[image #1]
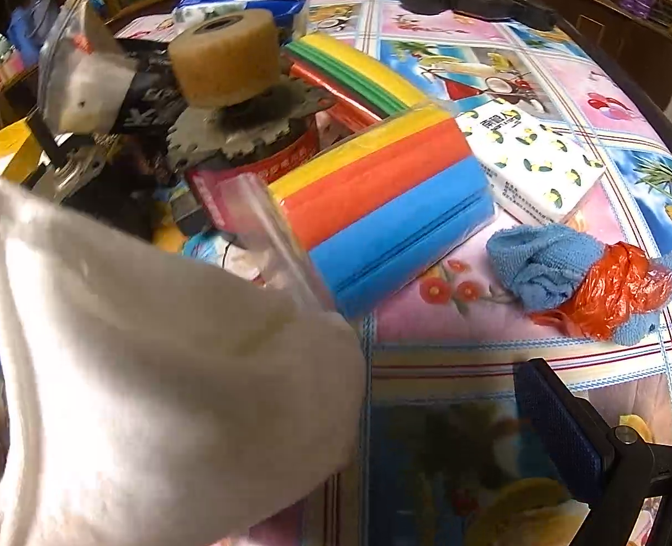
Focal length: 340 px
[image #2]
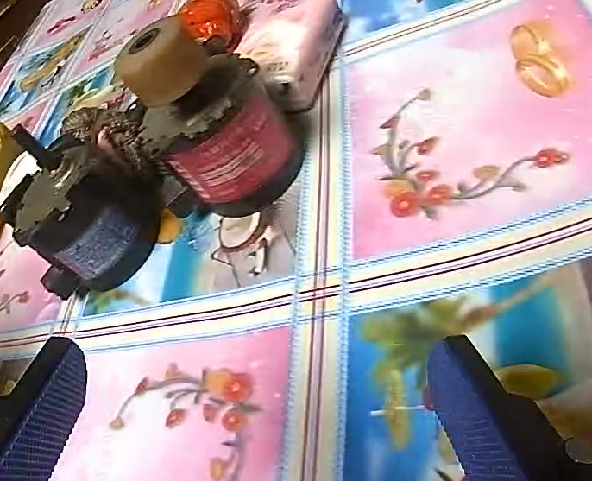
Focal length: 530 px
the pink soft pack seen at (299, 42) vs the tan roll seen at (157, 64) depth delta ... 75 mm
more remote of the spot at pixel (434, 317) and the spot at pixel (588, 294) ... the spot at pixel (434, 317)
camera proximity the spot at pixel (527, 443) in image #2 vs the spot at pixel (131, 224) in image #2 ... the spot at pixel (527, 443) in image #2
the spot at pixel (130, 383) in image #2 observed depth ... 222 mm
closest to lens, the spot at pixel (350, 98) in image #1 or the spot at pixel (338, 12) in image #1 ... the spot at pixel (350, 98) in image #1
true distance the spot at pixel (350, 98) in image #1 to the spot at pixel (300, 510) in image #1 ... 145 mm
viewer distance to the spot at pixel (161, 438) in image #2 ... 198 mm
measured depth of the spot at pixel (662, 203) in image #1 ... 119 mm
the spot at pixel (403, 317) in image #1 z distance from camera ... 119 mm
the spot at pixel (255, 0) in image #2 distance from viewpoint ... 377 mm
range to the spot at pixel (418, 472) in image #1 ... 92 mm
